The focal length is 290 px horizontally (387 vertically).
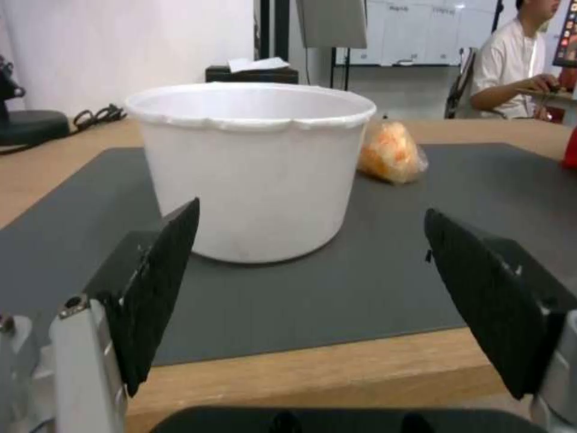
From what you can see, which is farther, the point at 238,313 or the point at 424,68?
the point at 424,68

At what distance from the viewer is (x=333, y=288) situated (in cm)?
23.6

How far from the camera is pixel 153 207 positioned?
33.1 centimetres

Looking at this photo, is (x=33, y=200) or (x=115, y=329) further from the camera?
(x=33, y=200)

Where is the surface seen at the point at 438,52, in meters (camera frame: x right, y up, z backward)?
(1.454, 1.196, -2.814)

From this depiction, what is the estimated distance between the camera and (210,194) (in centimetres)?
22.2

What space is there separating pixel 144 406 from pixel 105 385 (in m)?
0.106

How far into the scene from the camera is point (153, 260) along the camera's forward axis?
0.312 feet

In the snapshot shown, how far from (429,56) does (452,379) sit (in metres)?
3.171

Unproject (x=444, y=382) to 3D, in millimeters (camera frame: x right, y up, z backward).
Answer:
(95, -76, -176)

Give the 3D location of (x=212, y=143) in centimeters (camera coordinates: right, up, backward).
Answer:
(-5.3, 3.8, -20.3)

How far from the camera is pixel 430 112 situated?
313.1 centimetres

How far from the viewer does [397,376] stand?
0.560ft

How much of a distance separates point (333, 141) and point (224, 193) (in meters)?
0.088

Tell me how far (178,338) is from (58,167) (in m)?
0.380

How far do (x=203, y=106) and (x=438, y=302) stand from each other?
30.9cm

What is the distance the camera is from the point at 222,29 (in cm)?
70.6

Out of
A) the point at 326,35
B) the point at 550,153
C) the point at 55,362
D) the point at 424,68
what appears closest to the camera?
the point at 55,362

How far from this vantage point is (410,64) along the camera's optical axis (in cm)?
279.1

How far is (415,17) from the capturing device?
2.690 m

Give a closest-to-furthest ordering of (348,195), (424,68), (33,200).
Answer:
(348,195)
(33,200)
(424,68)

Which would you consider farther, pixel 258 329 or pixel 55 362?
pixel 258 329

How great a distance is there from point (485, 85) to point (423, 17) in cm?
119.3
